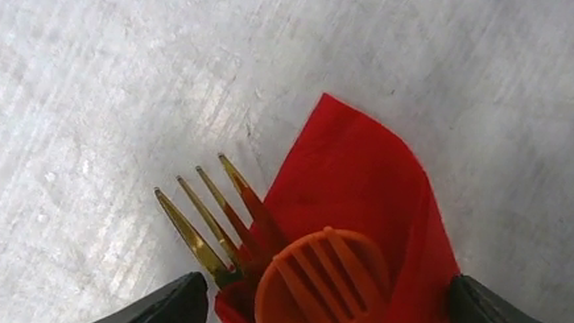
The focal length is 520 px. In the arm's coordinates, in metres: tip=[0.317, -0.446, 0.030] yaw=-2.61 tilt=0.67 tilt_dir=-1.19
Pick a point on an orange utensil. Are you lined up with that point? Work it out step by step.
Orange utensil: at (325, 290)
Where the gripper would land, going straight down: (329, 284)
Error right in the image ≈ -0.002 m
Error up in the image ≈ 0.001 m
Image right, in the arm's axes = (cos(yaw), sin(yaw)) = (cos(-2.61), sin(-2.61)) = (-0.862, -0.507)
Image up, in the arm's axes = (-sin(yaw), cos(yaw)) = (0.507, -0.862)
Move = error right × image right + error up × image up = -0.002 × (-0.862, -0.507) + 0.001 × (0.507, -0.862) = (0.002, 0.000) m
Target = tip + move = (0.317, -0.446) + (0.002, 0.000) = (0.319, -0.446) m
Length of the move = √(0.002² + 0.000²) = 0.002 m
Lined up (within 0.02 m)? 0.002 < 0.02, so yes
